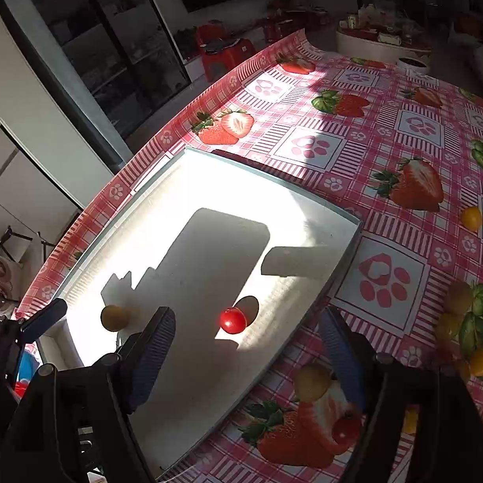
1. What does the red tomato at (x=233, y=322) measure across, in inches?
About 0.7in.
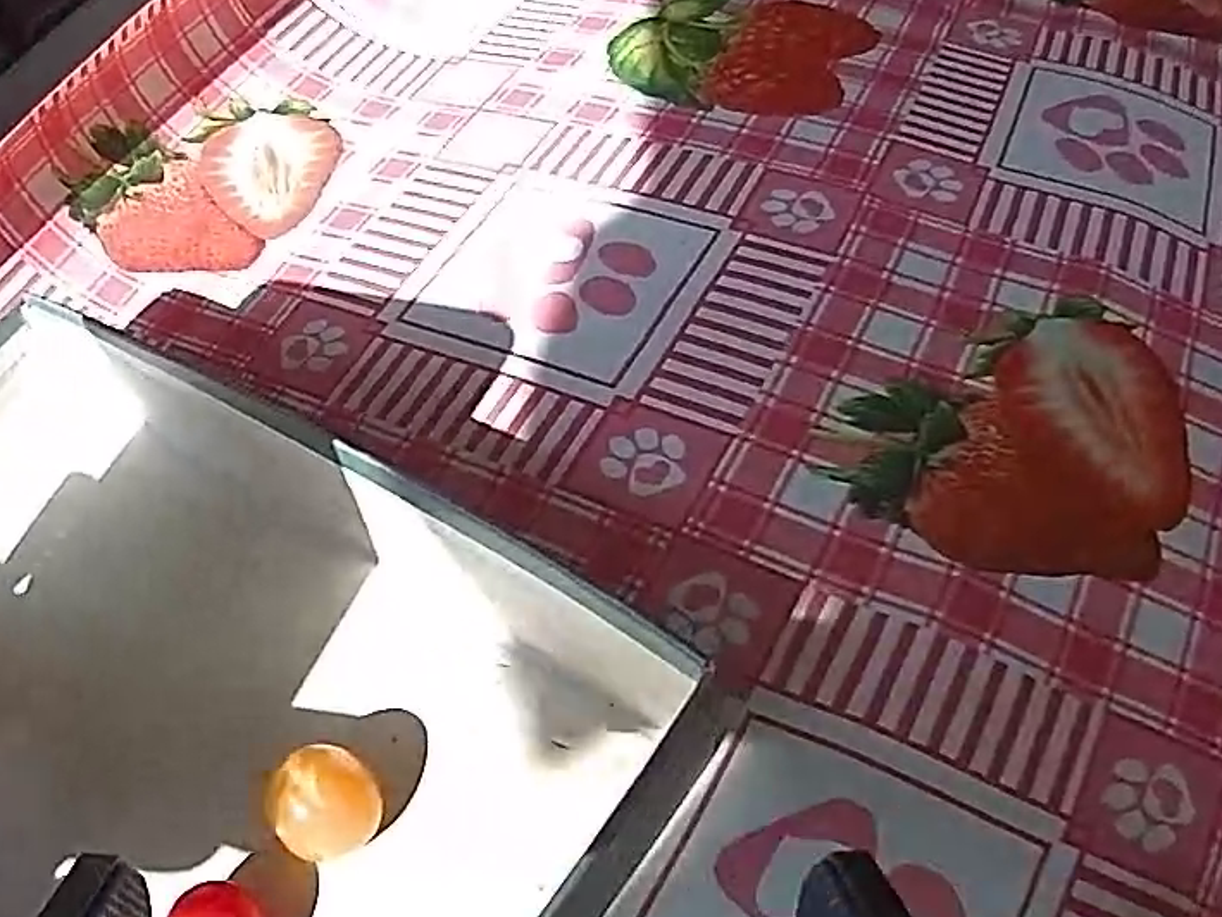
2. What does the orange-yellow tomato at (x=319, y=792) measure across, in inches?
About 0.8in.
